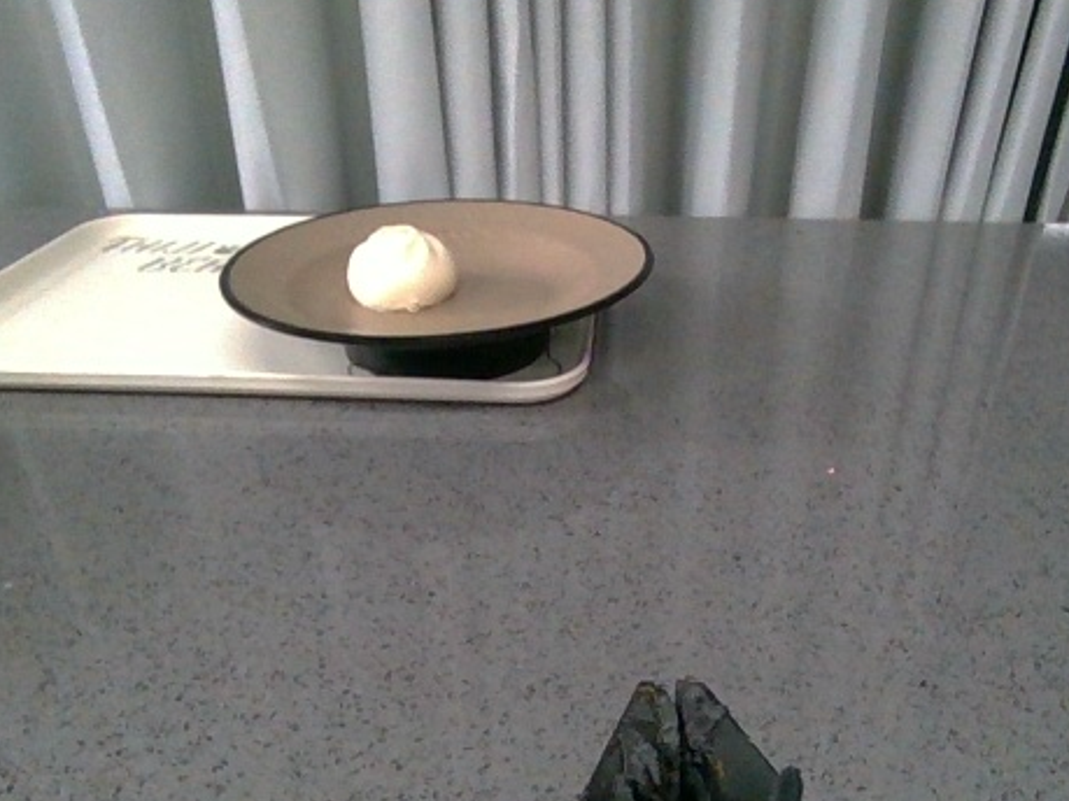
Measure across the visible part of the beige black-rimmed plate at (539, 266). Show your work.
True size ≈ 21.7 cm
Edge pixels: (222, 286), (650, 263)
Size in the image = √((650 − 222)² + (286 − 263)²) = 429 px
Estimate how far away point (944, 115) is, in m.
0.70
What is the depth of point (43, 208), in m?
0.79
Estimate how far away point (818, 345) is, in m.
0.53
